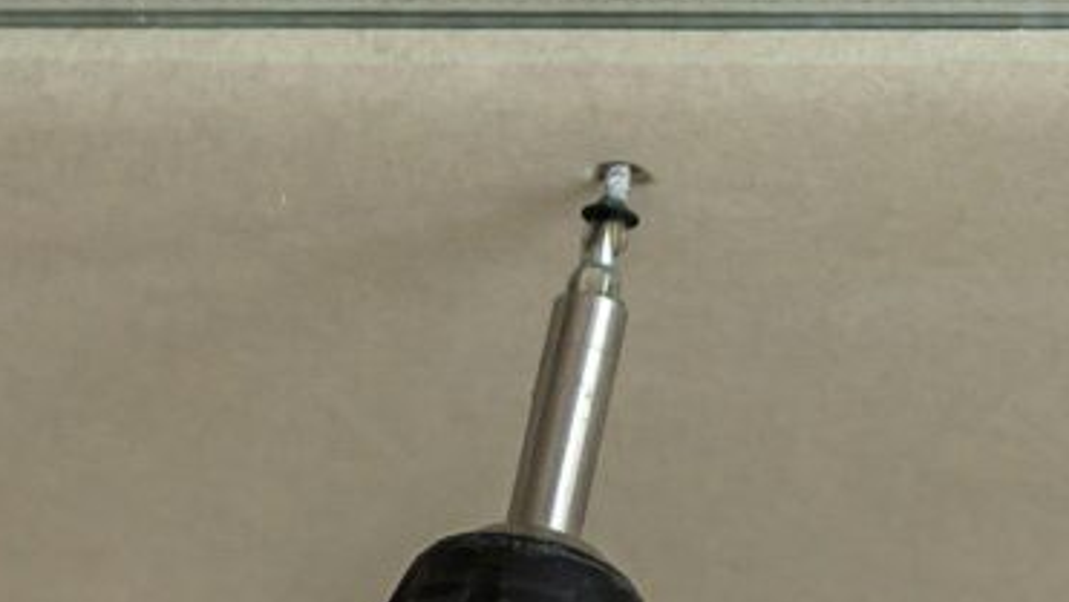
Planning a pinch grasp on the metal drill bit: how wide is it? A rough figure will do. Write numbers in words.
Twelve millimetres.
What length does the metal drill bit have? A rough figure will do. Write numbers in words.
Sixty-two millimetres.
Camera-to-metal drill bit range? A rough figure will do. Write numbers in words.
Nine hundred seventy-five millimetres.
